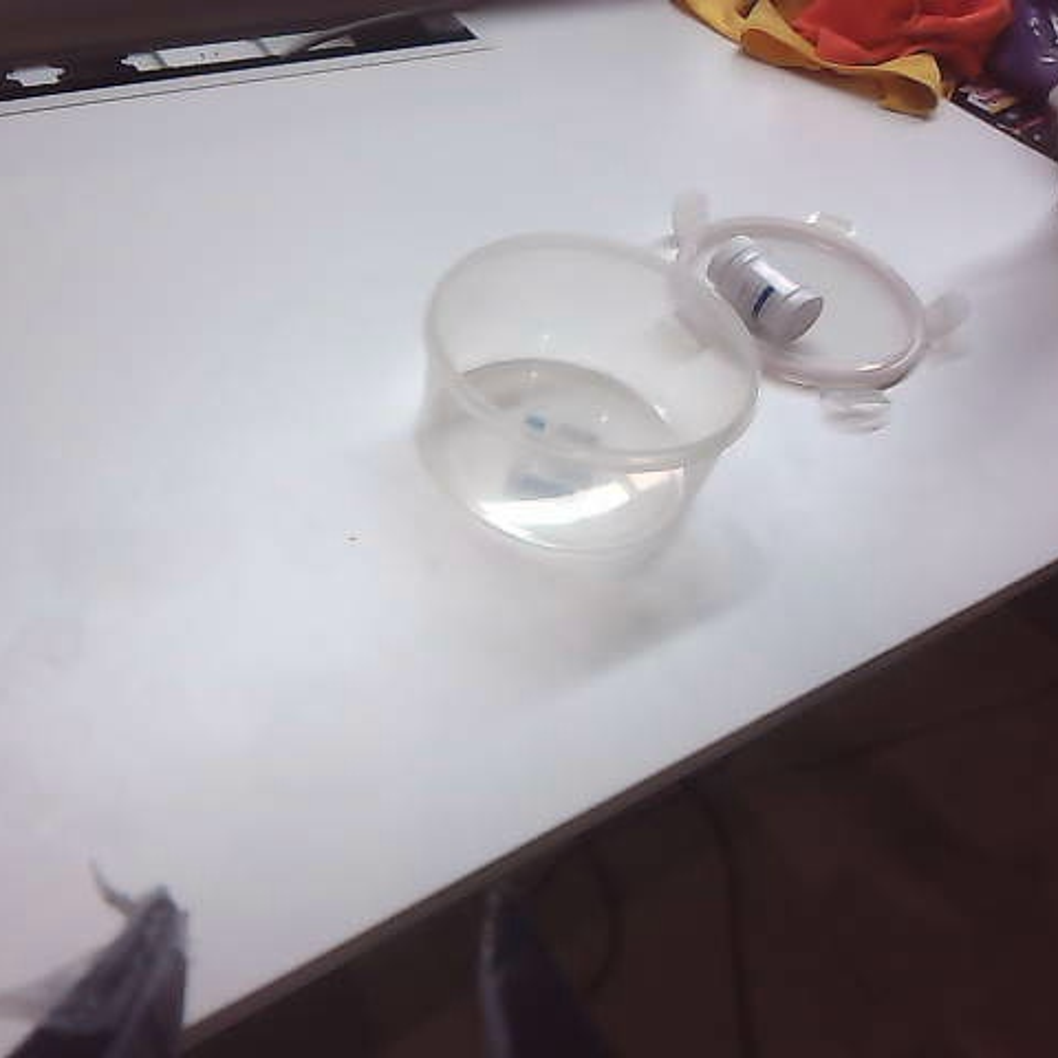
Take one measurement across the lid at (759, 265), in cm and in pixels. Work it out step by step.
Physical span: about 18.2 cm
Opposite edges: (675, 210), (912, 367)
Span in the image = sqrt((912 - 675)^2 + (367 - 210)^2) = 284 px
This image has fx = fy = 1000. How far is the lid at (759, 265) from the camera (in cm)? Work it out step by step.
Distance = focal length * physical span / span in the image = 1000 * 18.2 / 284 = 64.1 cm
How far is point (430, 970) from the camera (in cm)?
106.4
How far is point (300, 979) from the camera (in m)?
0.333
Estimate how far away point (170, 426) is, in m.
0.481
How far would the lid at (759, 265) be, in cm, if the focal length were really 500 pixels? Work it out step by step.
Distance = focal length * physical span / span in the image = 500 * 18.2 / 284 = 32.0 cm
